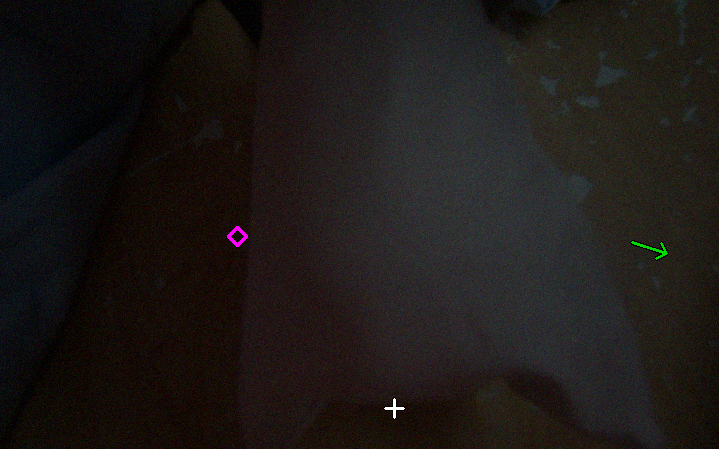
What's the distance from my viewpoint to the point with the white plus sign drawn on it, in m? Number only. 0.077
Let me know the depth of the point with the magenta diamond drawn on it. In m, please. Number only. 0.093
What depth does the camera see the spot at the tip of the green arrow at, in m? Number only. 0.084
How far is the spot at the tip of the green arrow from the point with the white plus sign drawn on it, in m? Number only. 0.102
